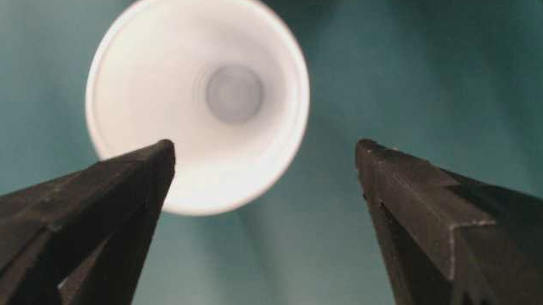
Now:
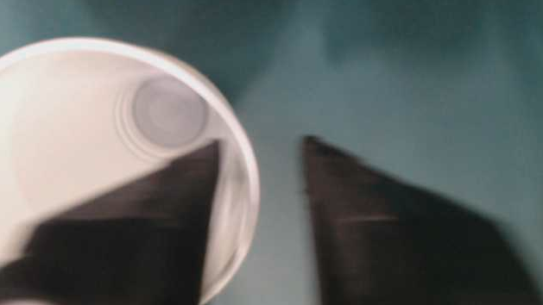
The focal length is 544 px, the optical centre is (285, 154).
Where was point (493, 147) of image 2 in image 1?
[487, 133]
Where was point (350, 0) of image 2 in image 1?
[376, 13]
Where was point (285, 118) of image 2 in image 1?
[322, 103]
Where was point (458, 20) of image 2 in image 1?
[457, 31]
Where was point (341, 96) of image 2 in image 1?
[367, 86]
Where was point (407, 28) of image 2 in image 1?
[418, 35]
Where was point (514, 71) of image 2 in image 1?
[501, 72]
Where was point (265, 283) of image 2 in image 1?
[297, 246]
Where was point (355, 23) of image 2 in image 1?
[379, 31]
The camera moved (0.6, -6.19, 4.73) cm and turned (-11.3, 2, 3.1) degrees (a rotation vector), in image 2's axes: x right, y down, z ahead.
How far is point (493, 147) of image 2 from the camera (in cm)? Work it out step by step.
In image 1: (487, 133)
Lens distortion: small
Corrected for the turn = (487, 133) rotated by (11.3, -2, -3.1) degrees = (467, 14)
Shift in y = 14 - 147 = -133 px
Pixels from centre = 14 - 154 = -140 px
Depth = (focal length * move down - pixels from centre * move ahead) / shift = (544 * (-6.19) - (-140) * 4.73) / (-133) = (-3367.36 - (-662.2)) / (-133) = -2705.16 / (-133) = 20.3 cm
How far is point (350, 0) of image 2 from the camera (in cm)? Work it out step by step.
In image 1: (376, 13)
Lens distortion: small
Corrected for the turn = (376, 13) rotated by (11.3, -2, -3.1) degrees = (351, -113)
Shift in y = -113 - 0 = -113 px
Pixels from centre = -113 - 154 = -267 px
Depth = (focal length * move down - pixels from centre * move ahead) / shift = (544 * (-6.19) - (-267) * 4.73) / (-113) = (-3367.36 - (-1262.91)) / (-113) = -2104.45 / (-113) = 18.6 cm
